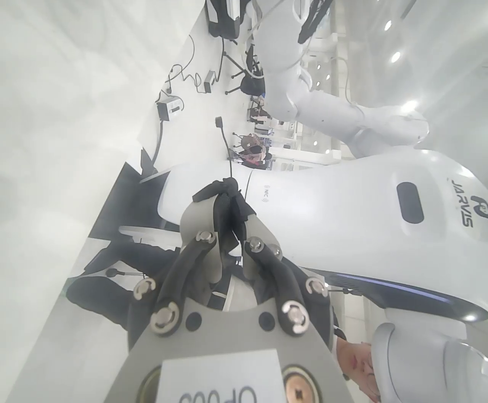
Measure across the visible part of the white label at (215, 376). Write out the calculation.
True span ≈ 3.3 cm
Endpoints: (160, 376), (281, 376)
Apparent span = 281 - 160 = 121 px
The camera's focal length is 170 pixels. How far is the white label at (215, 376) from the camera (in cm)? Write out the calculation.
Depth = focal length × true span / apparent span = 170 × 3.3 / 121 = 4.6 cm
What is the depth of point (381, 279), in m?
0.272
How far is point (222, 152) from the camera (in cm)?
349.4
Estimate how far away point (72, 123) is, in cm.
21.1
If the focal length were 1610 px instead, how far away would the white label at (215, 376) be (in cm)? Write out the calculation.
Depth = focal length × true span / apparent span = 1610 × 3.3 / 121 = 43.9 cm
